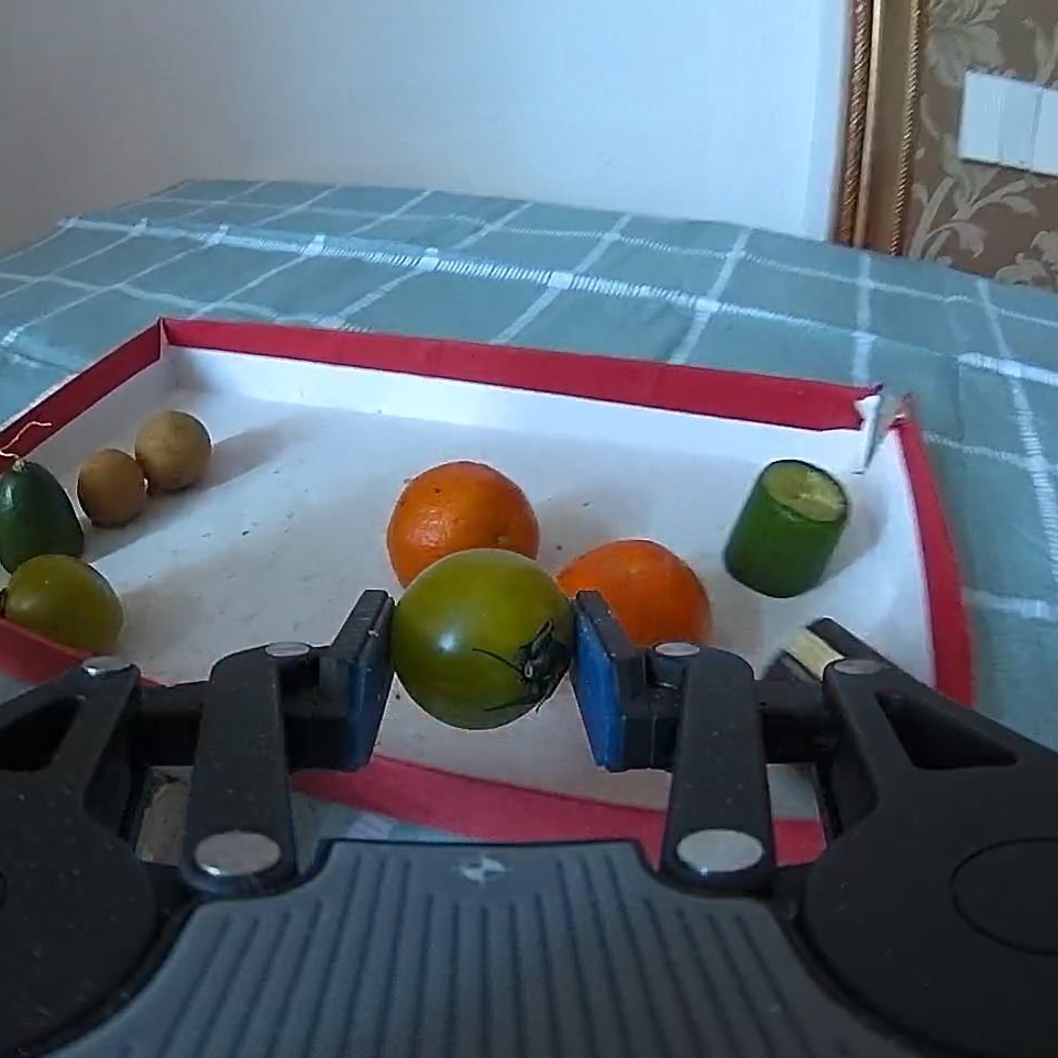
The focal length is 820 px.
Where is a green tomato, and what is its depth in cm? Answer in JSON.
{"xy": [476, 637], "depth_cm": 11.9}
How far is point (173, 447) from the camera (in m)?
0.286
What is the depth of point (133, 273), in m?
0.530
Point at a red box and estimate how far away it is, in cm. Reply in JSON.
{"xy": [488, 794], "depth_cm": 15.3}
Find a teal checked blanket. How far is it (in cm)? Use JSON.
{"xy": [598, 276], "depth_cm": 49.4}
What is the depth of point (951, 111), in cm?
67.4
